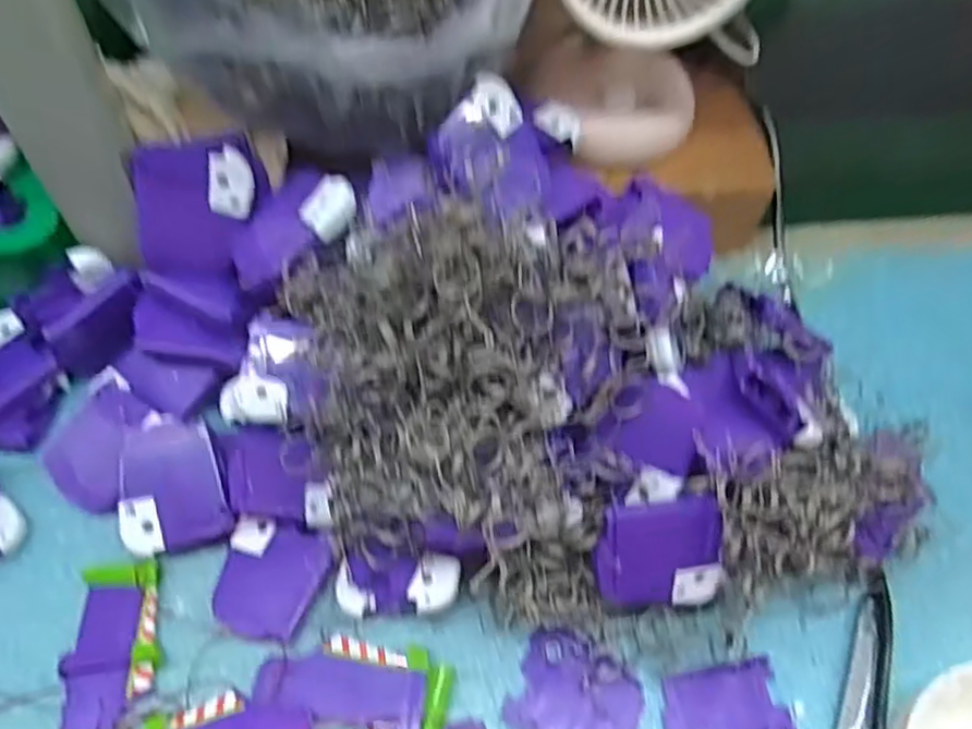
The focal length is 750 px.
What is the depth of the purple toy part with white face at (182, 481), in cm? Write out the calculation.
Edge pixels: (170, 420), (170, 555)
Physical size ≈ 6.8 cm
Size in the image = 555 - 420 = 135 px
Depth = focal length · physical size / size in the image = 750 · 6.8 / 135 = 37.8 cm
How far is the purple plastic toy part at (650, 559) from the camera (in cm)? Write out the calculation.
Edge pixels: (595, 556), (721, 557)
Physical size ≈ 5.9 cm
Size in the image = √((721 - 595)² + (557 - 556)²) = 126 px
Depth = focal length · physical size / size in the image = 750 · 5.9 / 126 = 35.1 cm
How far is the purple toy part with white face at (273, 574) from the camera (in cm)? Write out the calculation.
Edge pixels: (293, 524), (254, 641)
Physical size ≈ 6.0 cm
Size in the image = √((293 - 254)² + (641 - 524)²) = 123 px
Depth = focal length · physical size / size in the image = 750 · 6.0 / 123 = 36.6 cm
